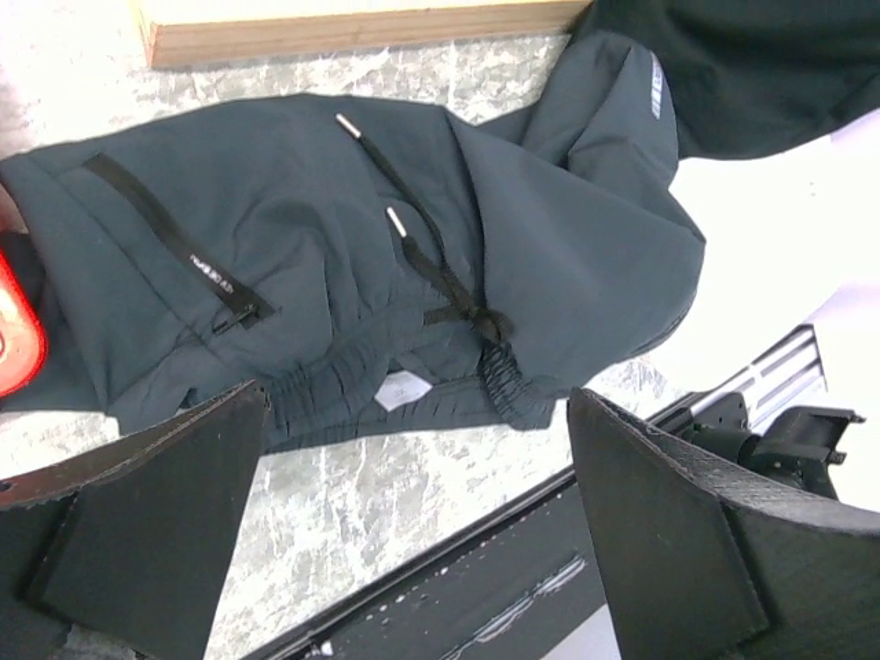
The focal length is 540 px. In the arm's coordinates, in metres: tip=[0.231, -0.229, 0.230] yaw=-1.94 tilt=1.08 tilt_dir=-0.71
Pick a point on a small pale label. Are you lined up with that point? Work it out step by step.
Small pale label: at (402, 388)
Spot straight below the gripper: (289, 392)
Offset right in the picture ≈ 0.086 m
Offset up in the picture ≈ 0.002 m
Picture right, in the arm's axes = (cos(yaw), sin(yaw)) = (cos(-1.94), sin(-1.94)) = (-0.361, -0.933)
Picture up, in the arm's axes = (-sin(yaw), cos(yaw)) = (0.933, -0.361)
Move = offset right · picture right + offset up · picture up = 0.086 · (-0.361, -0.933) + 0.002 · (0.933, -0.361) = (-0.029, -0.081) m
Target = tip + move = (0.231, -0.229) + (-0.029, -0.081) = (0.202, -0.310) m
Distance to move = √((-0.029)² + (-0.081)²) = 0.086 m
Lined up (within 0.02 m)? 0.086 ≥ 0.02, so no
